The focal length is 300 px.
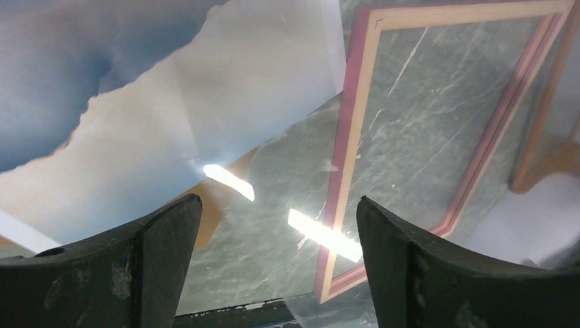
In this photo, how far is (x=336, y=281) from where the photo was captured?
0.509m

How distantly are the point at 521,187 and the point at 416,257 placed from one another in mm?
773

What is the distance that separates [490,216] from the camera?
0.771 m

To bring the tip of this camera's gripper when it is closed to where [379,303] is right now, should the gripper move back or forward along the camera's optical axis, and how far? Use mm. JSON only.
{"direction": "back", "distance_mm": 37}

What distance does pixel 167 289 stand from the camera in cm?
11.0

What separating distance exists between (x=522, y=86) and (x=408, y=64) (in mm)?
282

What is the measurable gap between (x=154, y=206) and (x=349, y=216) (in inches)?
10.48

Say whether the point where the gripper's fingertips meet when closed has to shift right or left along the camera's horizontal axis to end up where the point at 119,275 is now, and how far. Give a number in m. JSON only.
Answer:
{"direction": "left", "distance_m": 0.040}

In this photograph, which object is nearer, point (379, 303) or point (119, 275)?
point (119, 275)

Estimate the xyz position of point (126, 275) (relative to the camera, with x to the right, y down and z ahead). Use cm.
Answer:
(-4.6, 3.1, 8.3)

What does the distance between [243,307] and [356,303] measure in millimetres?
296

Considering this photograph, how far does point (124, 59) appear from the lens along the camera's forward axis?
18.3 centimetres

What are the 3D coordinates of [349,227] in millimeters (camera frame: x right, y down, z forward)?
(89, 92, 438)

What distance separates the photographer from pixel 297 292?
18.50 inches

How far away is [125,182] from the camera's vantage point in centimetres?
22.7

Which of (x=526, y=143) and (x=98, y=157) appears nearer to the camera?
(x=98, y=157)

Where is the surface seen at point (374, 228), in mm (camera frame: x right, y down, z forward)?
(34, 25, 118)

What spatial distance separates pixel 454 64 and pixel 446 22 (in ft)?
0.214

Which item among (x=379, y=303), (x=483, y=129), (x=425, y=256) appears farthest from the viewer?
(x=483, y=129)

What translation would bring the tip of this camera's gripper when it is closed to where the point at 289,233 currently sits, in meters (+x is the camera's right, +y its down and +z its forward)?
(0.007, 0.068, 0.226)

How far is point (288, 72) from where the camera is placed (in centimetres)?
24.5

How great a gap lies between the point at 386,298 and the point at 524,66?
488 mm

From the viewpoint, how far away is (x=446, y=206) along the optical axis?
581 mm

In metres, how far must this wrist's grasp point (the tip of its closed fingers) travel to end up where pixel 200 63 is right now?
0.120

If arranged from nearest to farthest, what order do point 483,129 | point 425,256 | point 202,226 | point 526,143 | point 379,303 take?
1. point 425,256
2. point 379,303
3. point 202,226
4. point 483,129
5. point 526,143

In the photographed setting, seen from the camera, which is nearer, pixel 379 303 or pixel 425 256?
pixel 425 256

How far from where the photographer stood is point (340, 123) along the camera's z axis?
0.308 metres
